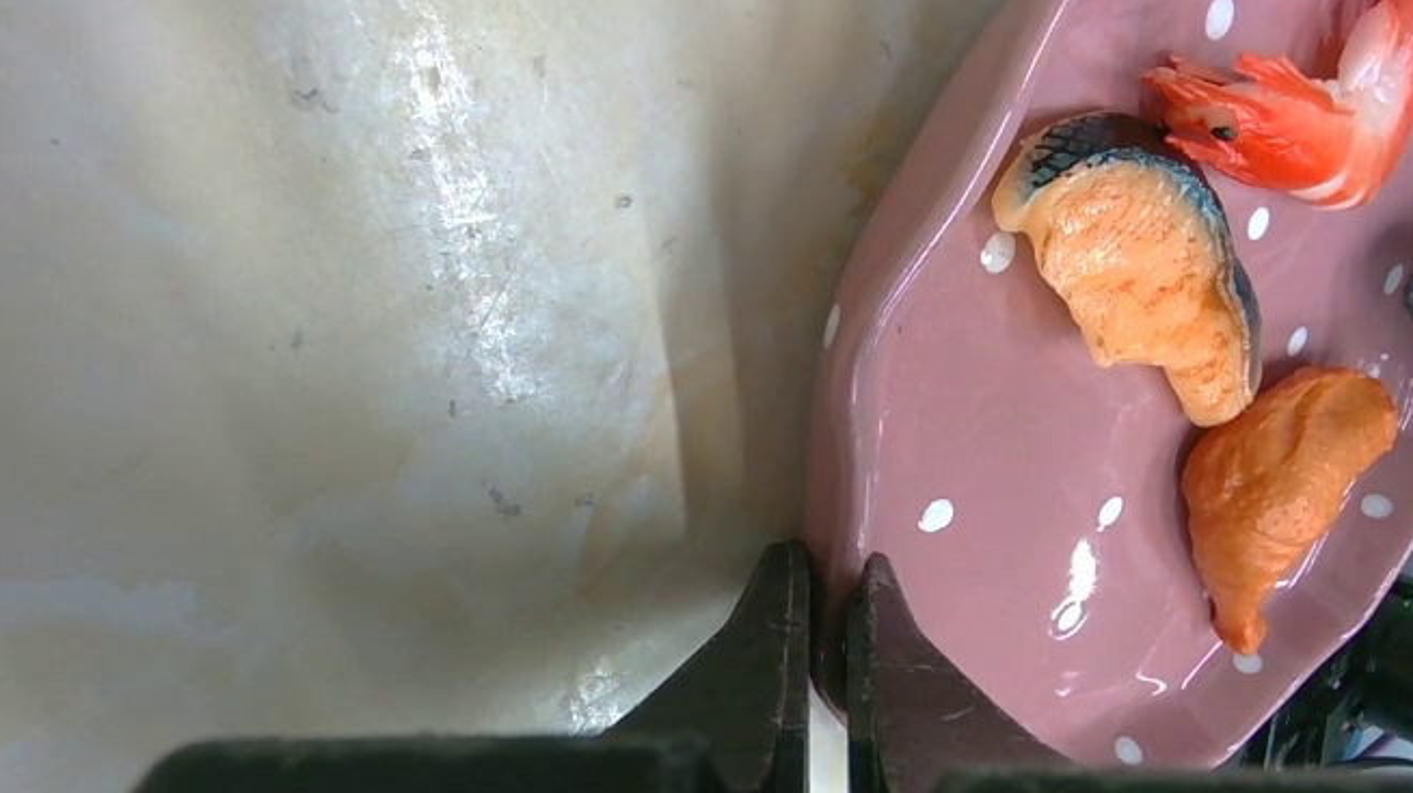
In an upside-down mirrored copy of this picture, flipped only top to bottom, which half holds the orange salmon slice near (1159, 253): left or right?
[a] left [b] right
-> b
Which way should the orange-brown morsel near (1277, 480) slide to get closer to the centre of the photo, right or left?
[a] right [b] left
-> b
